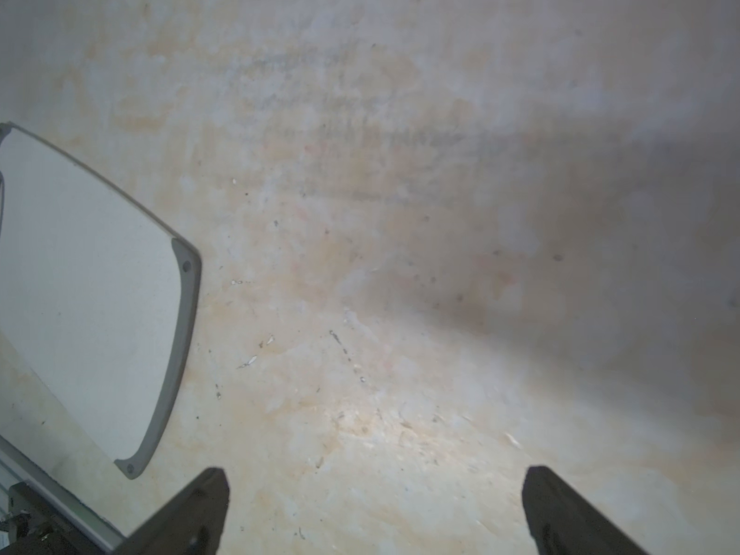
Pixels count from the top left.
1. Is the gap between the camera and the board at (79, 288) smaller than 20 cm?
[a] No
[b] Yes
[a]
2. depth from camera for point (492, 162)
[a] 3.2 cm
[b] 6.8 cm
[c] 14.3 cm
[c]
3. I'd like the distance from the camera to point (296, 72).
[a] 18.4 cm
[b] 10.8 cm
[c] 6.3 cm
[a]
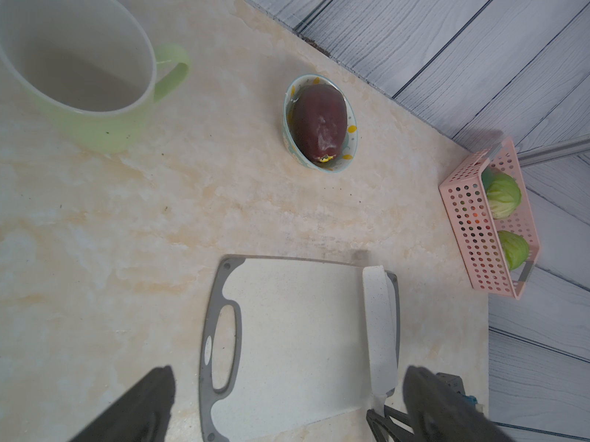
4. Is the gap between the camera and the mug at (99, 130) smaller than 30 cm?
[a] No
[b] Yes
[b]
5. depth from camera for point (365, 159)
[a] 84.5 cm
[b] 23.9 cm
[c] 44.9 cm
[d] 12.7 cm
[c]
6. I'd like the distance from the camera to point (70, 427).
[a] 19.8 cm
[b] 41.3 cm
[a]
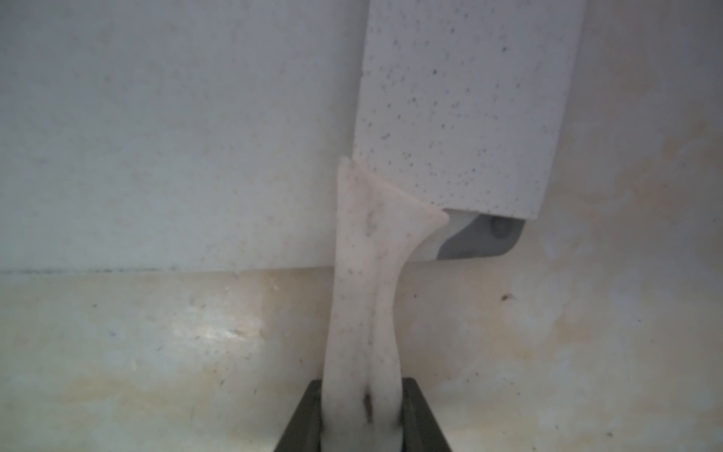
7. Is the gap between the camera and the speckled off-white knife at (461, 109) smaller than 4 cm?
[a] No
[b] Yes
[a]
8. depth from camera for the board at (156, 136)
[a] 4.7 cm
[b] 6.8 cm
[b]
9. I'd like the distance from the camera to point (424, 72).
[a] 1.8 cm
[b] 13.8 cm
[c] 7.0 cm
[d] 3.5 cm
[c]
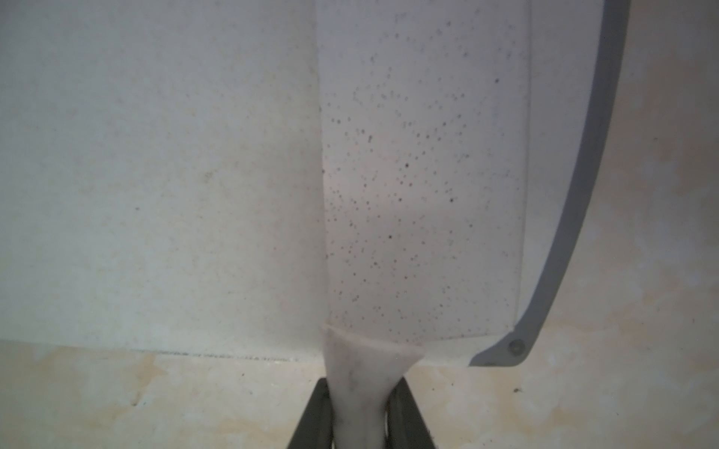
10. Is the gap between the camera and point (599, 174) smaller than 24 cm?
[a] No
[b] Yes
[b]
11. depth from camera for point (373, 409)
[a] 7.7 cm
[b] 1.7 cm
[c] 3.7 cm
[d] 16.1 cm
[a]
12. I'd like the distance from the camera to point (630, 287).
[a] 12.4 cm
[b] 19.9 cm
[a]
